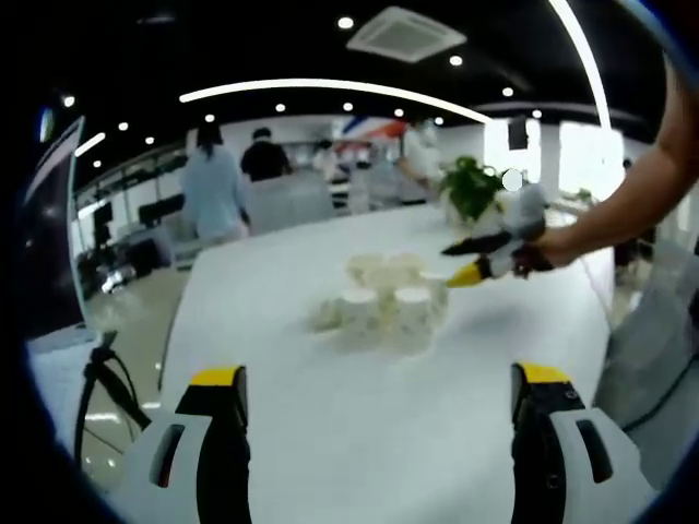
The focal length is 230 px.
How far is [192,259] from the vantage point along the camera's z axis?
1.638 m

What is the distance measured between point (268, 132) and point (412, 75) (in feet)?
10.067

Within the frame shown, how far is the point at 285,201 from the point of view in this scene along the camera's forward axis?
107.5cm

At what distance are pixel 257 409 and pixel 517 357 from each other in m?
0.365

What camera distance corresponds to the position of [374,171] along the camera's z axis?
2434mm

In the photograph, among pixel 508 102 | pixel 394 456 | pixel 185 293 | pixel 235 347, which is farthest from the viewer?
pixel 508 102

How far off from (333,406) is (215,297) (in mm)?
424

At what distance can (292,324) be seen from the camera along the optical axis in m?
0.388

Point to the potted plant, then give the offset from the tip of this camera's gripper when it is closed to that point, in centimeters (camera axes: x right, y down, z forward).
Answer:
(470, 188), offset (36.9, -34.6, 64.7)

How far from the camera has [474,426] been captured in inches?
7.68

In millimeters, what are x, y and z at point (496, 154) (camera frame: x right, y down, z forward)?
(3160, -2872, 4746)

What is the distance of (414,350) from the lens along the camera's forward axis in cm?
32.0

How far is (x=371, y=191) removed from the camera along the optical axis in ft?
7.866

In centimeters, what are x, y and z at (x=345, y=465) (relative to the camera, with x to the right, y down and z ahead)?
(-2.5, 19.5, 16.7)

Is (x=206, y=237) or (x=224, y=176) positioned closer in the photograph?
(x=224, y=176)

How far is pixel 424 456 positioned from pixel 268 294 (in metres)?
0.446

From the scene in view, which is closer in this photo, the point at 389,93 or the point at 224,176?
the point at 224,176

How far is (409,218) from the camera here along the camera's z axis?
1100 mm
